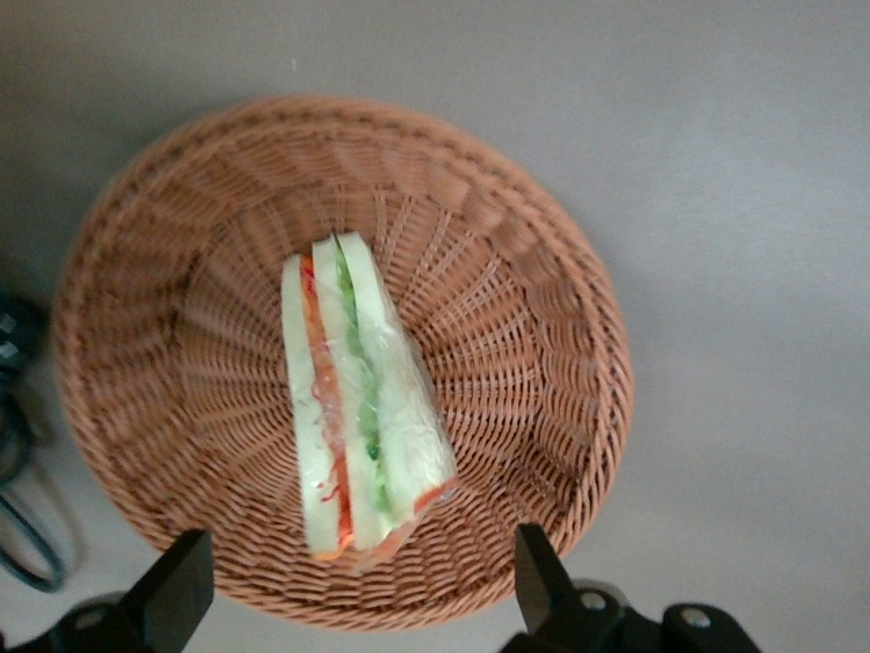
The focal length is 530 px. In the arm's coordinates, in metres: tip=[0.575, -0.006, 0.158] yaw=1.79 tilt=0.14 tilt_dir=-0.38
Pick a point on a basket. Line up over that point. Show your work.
Basket: at (544, 342)
Spot straight below the gripper: (419, 420)
Gap right in the picture ≈ 0.060 m
Gap up in the picture ≈ 0.010 m
Picture right, in the arm's axes = (cos(yaw), sin(yaw)) = (cos(1.79), sin(1.79)) = (-0.217, 0.976)
Picture up, in the arm's axes = (-sin(yaw), cos(yaw)) = (-0.976, -0.217)
Move = gap right × picture right + gap up × picture up = 0.060 × (-0.217, 0.976) + 0.010 × (-0.976, -0.217) = (-0.023, 0.056) m
New position = tip + move = (0.575, -0.006) + (-0.023, 0.056) = (0.552, 0.050) m
Length of the move = √((-0.023)² + 0.056²) = 0.061 m
Already lined up (within 0.02 m)? 0.061 ≥ 0.02, so no
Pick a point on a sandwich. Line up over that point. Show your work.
Sandwich: at (359, 400)
Spot straight below the gripper: (419, 420)
Gap right in the picture ≈ -0.024 m
Gap up in the picture ≈ 0.009 m
Picture right, in the arm's axes = (cos(yaw), sin(yaw)) = (cos(1.79), sin(1.79)) = (-0.217, 0.976)
Picture up, in the arm's axes = (-sin(yaw), cos(yaw)) = (-0.976, -0.217)
Move = gap right × picture right + gap up × picture up = -0.024 × (-0.217, 0.976) + 0.009 × (-0.976, -0.217) = (-0.004, -0.025) m
New position = tip + move = (0.575, -0.006) + (-0.004, -0.025) = (0.571, -0.031) m
Length of the move = √((-0.004)² + (-0.025)²) = 0.025 m
Already lined up (within 0.02 m)? 0.025 ≥ 0.02, so no
